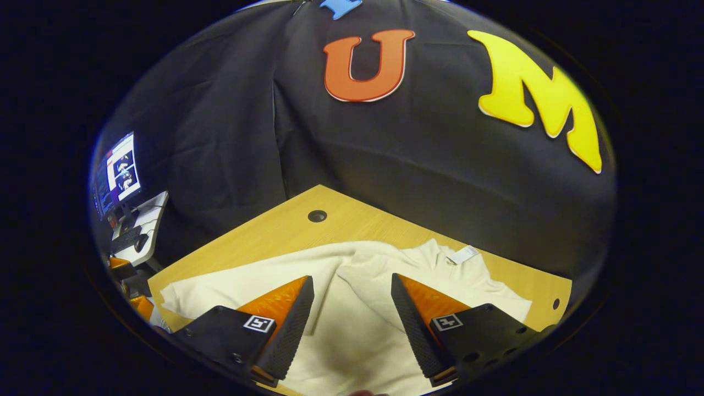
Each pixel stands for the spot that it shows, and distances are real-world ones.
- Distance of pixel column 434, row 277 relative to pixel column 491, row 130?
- Approximately 369 mm.
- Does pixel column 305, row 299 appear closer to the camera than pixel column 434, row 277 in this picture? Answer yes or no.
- Yes.
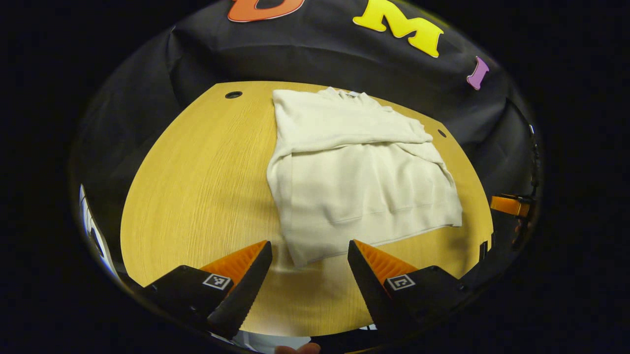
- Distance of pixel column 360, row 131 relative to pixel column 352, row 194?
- Approximately 157 mm.
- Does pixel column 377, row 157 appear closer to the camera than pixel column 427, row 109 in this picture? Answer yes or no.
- Yes.
